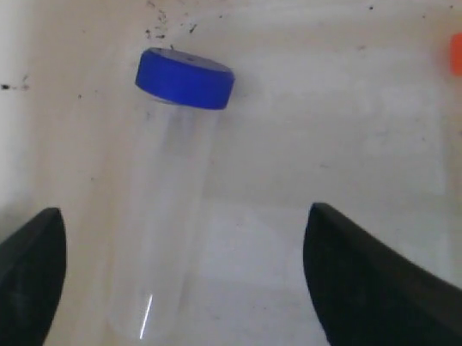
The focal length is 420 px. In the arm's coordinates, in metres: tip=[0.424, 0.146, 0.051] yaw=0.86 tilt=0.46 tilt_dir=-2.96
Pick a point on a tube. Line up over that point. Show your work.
Tube: at (170, 219)
Where the gripper would land: (231, 192)
Gap right in the picture ≈ -0.027 m
Gap up in the picture ≈ -0.014 m
Picture right, in the arm's axes = (cos(yaw), sin(yaw)) = (cos(0.86), sin(0.86)) = (0.652, 0.758)
Picture up, in the arm's axes = (-sin(yaw), cos(yaw)) = (-0.758, 0.652)
Move = gap right * picture right + gap up * picture up = -0.027 * (0.652, 0.758) + (-0.014) * (-0.758, 0.652) = (-0.007, -0.030) m
Target = tip + move = (0.424, 0.146) + (-0.007, -0.030) = (0.417, 0.116) m
Distance to move = sqrt((-0.007)^2 + (-0.030)^2) = 0.031 m
Lined up to begin with (within 0.02 m)? 0.031 >= 0.02, so no
